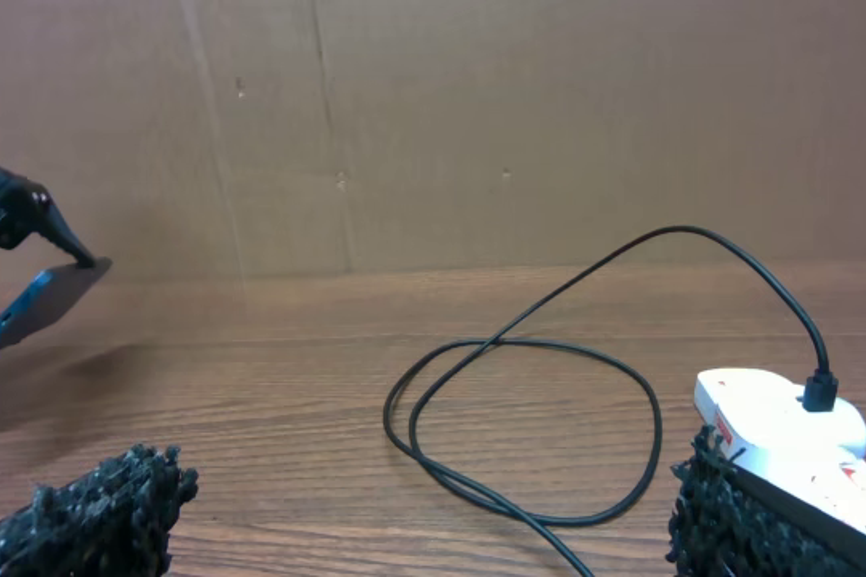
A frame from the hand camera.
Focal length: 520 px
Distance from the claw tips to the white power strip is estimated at 26cm.
